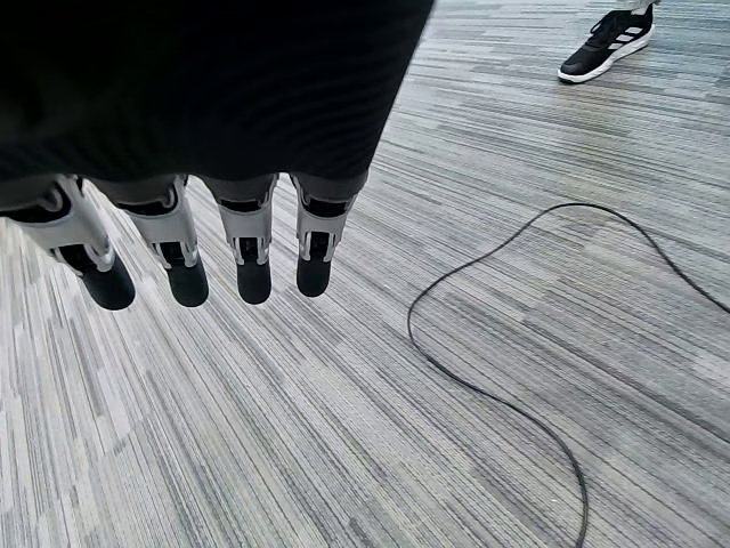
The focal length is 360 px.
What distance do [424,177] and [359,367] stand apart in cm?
52.8

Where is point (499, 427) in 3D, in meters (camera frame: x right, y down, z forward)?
(0.236, 0.207, 0.555)

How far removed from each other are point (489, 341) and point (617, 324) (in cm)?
19.6

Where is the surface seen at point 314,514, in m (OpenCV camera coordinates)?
(-0.049, 0.349, 0.571)

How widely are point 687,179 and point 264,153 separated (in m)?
0.95

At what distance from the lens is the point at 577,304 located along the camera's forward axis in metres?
0.62

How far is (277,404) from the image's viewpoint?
70.2 centimetres

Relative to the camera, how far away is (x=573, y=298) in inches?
24.84

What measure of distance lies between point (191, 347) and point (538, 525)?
29.00 inches

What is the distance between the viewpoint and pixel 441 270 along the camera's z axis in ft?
2.49

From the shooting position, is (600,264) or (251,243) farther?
(600,264)

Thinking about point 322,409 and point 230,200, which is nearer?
point 230,200

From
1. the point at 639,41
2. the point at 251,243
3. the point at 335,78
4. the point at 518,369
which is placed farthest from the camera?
the point at 639,41

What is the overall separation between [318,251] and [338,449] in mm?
555

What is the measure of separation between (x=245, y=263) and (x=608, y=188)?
0.85 meters

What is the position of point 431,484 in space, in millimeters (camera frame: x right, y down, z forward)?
(130, 289, 544)

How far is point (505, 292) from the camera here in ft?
2.23

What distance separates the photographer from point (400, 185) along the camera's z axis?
0.94 metres

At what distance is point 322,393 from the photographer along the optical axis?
688 millimetres

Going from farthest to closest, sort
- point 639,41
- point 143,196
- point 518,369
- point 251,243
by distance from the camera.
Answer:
point 639,41, point 518,369, point 251,243, point 143,196

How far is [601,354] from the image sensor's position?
1.872 ft

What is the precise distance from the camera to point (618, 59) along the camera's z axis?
89.9cm
